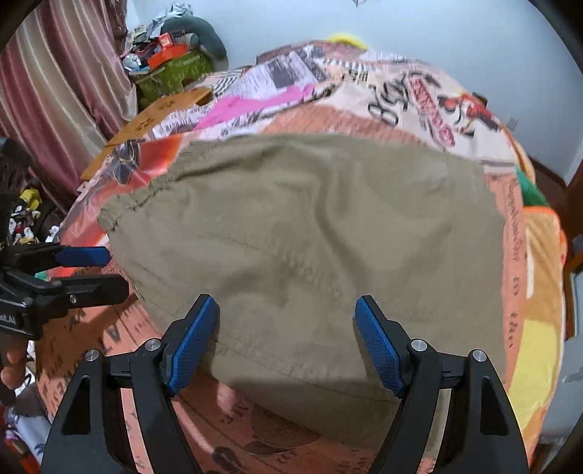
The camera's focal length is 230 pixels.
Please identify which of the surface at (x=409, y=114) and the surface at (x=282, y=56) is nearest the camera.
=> surface at (x=409, y=114)
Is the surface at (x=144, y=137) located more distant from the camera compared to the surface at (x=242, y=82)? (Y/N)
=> N.
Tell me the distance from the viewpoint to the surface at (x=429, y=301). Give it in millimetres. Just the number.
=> 115
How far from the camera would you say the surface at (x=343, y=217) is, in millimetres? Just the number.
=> 154
